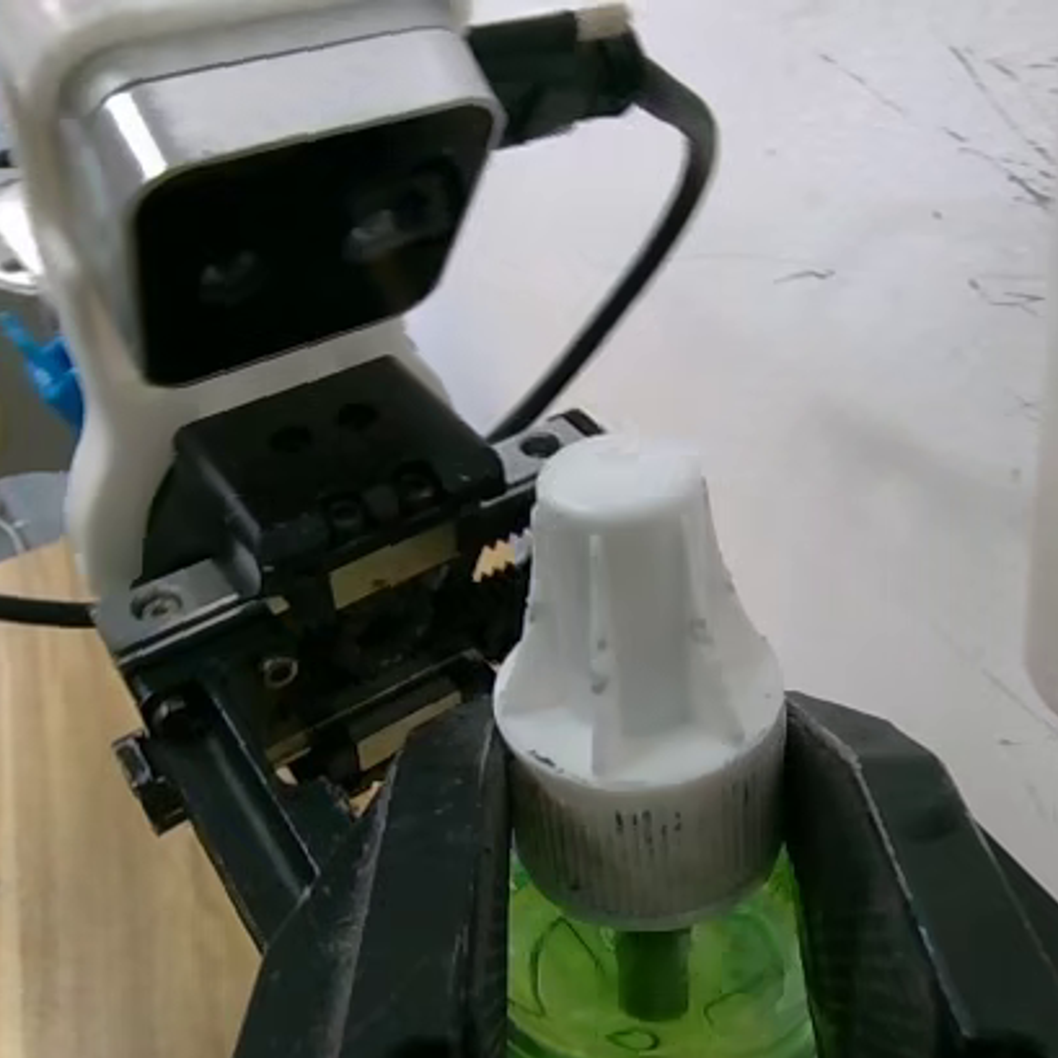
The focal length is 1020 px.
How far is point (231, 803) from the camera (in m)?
0.13
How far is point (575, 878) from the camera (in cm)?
8.9
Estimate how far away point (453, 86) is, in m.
0.10
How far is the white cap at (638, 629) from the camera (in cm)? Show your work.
Real span ≈ 4.2 cm
Edges: (638, 443), (638, 927)
Apparent span = 927 − 443 = 484 px
Distance from the camera = focal length × real span / apparent span = 1020 × 4.2 / 484 = 8.9 cm
